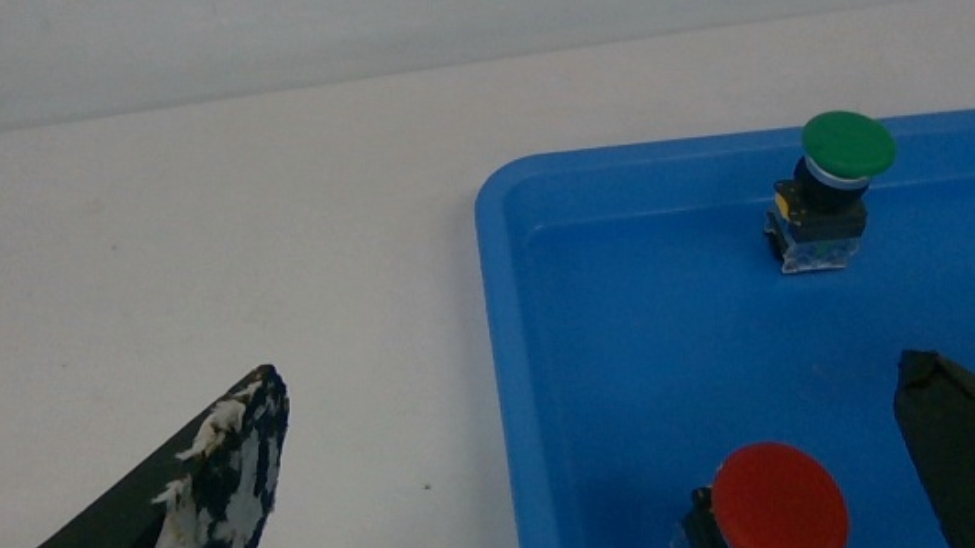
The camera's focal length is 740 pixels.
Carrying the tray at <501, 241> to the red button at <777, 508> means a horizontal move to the right in the frame.
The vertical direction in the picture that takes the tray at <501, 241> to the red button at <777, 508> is down.
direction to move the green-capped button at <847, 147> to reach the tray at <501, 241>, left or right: left
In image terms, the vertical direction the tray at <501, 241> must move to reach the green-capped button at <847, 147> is up.
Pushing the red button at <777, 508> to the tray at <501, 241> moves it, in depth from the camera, farther
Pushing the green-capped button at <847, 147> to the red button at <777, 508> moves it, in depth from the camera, closer
